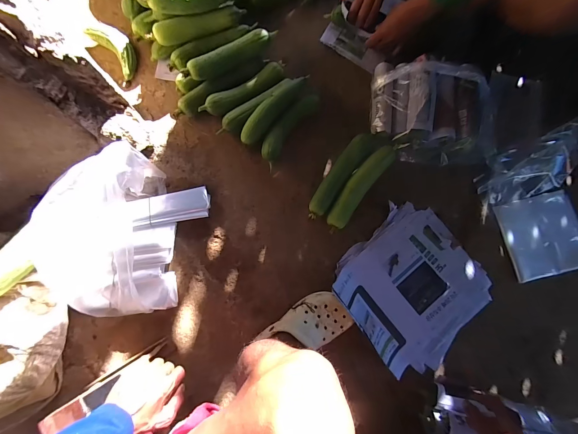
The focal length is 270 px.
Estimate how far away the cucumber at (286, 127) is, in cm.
71.3
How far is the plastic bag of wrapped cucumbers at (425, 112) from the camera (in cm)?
71.0
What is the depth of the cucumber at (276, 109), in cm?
70.1
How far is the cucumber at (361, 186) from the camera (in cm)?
69.9
